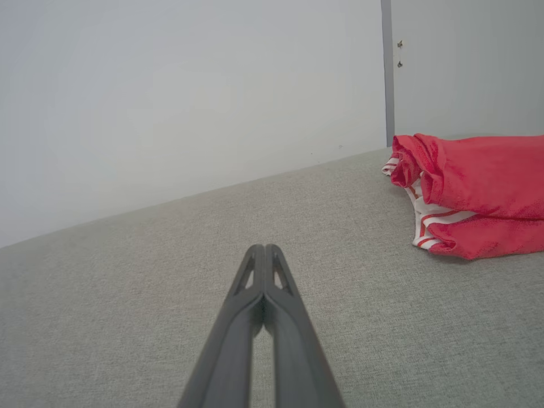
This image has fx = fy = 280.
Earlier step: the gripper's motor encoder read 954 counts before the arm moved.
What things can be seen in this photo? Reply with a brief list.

Folded fabric, gripper fingers, grey surface, pale panels, vertical strip

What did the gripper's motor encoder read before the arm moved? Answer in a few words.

954 counts

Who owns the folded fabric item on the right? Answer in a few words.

Can't tell from the photo

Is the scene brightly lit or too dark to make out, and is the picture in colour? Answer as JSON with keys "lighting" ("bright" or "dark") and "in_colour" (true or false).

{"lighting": "bright", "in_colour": true}

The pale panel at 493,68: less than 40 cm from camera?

No

